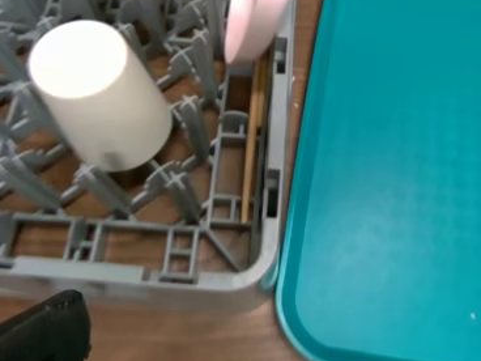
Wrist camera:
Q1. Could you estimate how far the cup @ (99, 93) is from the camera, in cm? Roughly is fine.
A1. 24

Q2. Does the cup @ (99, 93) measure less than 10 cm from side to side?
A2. Yes

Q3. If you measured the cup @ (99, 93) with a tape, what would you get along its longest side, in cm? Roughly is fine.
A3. 10

